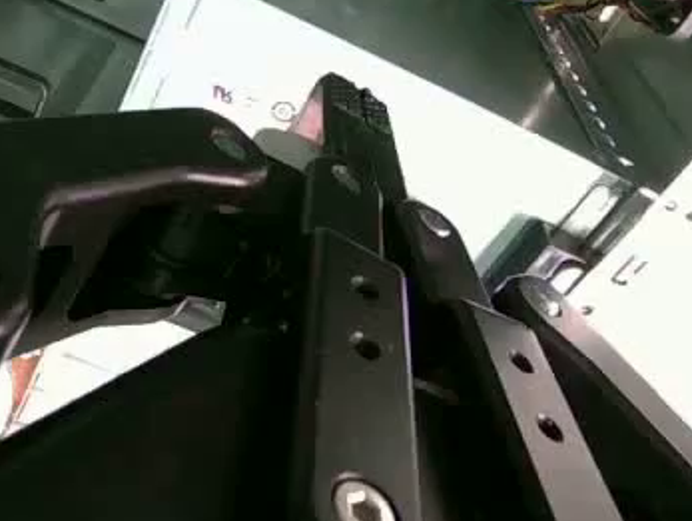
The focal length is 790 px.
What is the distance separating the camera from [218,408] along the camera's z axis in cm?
8.1

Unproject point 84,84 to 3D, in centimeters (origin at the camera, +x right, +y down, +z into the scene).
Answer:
(-10.5, -7.1, 30.7)

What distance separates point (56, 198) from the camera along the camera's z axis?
0.281 ft

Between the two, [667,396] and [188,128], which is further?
[667,396]

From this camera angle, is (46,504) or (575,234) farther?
(575,234)

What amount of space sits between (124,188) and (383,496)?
0.161ft

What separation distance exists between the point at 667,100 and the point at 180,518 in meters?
0.230

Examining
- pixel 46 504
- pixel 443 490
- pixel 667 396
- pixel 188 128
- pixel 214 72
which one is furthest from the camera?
pixel 667 396

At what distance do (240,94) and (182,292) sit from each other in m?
0.108

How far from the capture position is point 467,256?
0.410 feet

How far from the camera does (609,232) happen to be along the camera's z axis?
0.230 meters

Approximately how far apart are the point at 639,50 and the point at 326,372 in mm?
246

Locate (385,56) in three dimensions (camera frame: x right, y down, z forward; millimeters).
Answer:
(11, -55, 208)

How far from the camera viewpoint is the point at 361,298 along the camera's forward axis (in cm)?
9.4

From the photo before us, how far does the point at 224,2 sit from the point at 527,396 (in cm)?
14.0

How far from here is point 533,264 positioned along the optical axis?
0.772 feet

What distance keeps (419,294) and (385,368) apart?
0.097 ft

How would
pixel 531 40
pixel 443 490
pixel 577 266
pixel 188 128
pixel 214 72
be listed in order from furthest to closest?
pixel 531 40 > pixel 577 266 > pixel 214 72 > pixel 188 128 > pixel 443 490

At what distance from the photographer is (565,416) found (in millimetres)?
93

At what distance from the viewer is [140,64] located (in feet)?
0.673

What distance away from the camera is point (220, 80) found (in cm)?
20.8

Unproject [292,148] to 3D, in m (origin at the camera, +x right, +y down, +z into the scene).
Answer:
(-0.009, -0.020, 0.137)
